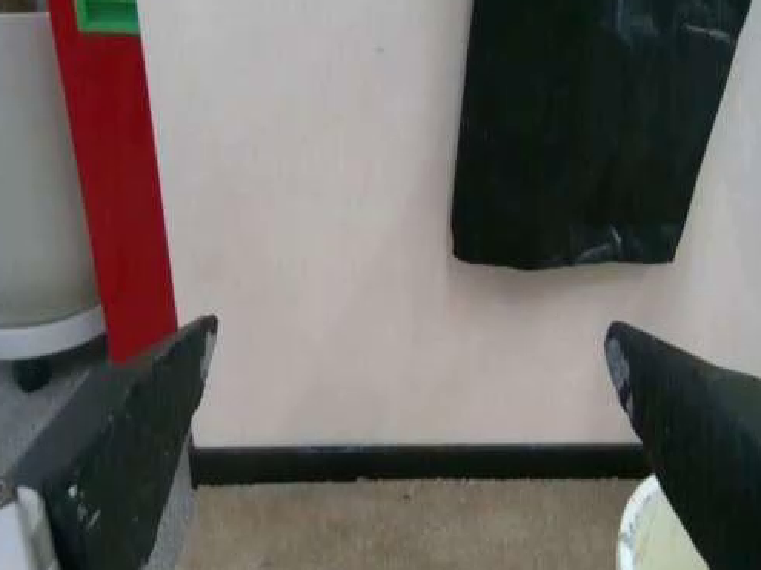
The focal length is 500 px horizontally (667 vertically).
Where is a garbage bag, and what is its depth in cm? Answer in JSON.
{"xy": [595, 100], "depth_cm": 56.9}
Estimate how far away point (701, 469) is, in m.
0.096
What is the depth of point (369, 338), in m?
0.728
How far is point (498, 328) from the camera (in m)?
0.732
